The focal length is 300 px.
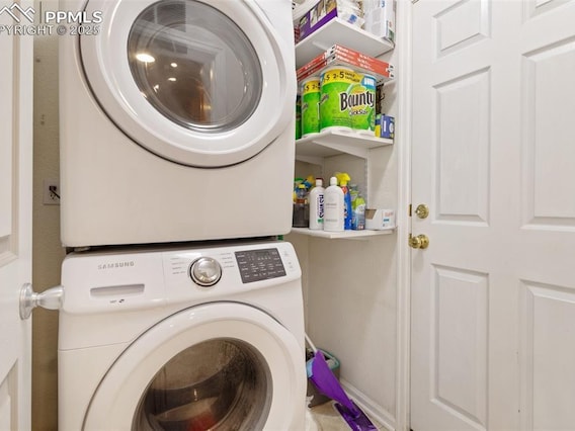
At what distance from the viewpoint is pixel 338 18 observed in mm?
1271

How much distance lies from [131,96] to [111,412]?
0.77 meters

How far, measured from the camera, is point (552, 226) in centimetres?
96

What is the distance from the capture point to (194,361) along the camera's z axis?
3.14 feet

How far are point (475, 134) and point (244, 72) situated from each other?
2.99ft

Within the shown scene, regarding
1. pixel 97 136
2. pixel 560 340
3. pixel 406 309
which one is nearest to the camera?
pixel 97 136

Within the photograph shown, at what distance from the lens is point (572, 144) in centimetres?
92

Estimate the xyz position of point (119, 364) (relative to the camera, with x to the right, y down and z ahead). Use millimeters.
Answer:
(-394, 353, 724)

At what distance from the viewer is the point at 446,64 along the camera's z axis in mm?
1234

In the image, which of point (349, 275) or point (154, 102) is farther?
point (349, 275)

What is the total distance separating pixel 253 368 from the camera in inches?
39.0

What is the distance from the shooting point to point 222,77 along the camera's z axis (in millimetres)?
991

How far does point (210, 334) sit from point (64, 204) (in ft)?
1.68

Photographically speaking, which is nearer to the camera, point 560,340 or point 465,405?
point 560,340

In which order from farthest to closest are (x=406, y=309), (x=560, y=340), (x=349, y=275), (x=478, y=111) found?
(x=349, y=275), (x=406, y=309), (x=478, y=111), (x=560, y=340)

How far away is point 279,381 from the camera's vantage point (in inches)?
35.8

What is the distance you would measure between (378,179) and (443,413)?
1.09m

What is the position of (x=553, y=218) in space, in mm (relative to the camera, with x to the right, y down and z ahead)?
(886, 9, 961)

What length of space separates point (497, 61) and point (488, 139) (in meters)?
0.28

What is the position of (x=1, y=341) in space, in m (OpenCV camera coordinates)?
(-0.38, 0.17, 0.42)

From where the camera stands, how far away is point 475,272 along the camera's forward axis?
117 centimetres

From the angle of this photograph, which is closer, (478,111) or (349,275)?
(478,111)

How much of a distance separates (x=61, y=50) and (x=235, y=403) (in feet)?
3.83
